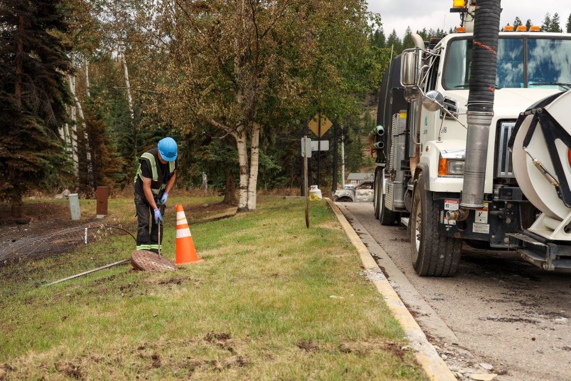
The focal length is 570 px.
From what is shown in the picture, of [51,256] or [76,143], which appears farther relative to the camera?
[76,143]

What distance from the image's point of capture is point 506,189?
589 cm

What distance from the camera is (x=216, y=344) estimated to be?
13.3 feet

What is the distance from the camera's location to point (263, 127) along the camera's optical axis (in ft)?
69.9

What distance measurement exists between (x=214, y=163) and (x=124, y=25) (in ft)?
22.2

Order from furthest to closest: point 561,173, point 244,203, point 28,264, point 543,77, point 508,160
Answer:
1. point 244,203
2. point 28,264
3. point 543,77
4. point 508,160
5. point 561,173

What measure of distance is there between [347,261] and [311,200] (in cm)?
1407

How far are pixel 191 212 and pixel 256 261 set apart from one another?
1679 cm

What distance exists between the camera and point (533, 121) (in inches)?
205

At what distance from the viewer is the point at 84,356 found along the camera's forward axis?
3.92m

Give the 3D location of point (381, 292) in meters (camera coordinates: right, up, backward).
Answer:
(0.95, -1.01, -5.60)

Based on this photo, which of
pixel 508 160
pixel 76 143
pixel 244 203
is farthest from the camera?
pixel 76 143

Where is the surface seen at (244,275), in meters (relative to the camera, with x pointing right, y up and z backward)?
(-0.48, -1.00, -6.65)

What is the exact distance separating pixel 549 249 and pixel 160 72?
14.9 meters

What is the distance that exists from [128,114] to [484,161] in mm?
43605

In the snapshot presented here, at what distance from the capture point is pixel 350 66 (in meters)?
20.2

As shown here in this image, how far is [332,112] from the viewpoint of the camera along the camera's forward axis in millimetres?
19312

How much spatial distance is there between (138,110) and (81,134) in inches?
354

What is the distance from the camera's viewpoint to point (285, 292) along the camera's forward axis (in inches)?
217

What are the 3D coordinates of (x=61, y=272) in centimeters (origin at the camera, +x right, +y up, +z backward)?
(-353, -130, -891)

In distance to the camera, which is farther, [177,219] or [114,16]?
[114,16]

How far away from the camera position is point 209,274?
673cm

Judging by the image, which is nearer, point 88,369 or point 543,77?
point 88,369
